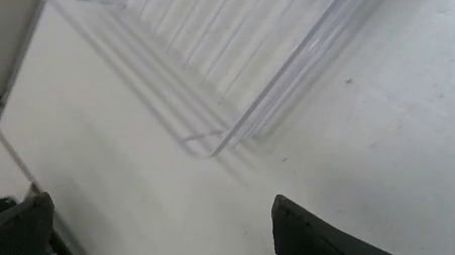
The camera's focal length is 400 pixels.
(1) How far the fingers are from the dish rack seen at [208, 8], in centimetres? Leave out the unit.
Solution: 33.7
